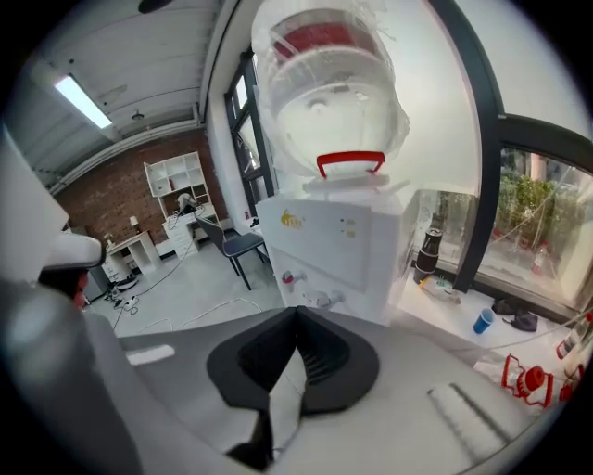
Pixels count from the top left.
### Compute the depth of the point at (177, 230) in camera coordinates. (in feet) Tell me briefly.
6.8 feet, roughly.

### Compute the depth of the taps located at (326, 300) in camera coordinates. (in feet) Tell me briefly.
0.7 feet, roughly.

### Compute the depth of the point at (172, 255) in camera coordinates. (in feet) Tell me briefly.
8.0 feet, roughly.

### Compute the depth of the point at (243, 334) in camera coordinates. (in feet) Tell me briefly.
0.2 feet, roughly.

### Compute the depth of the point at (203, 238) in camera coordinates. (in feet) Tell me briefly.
9.3 feet, roughly.

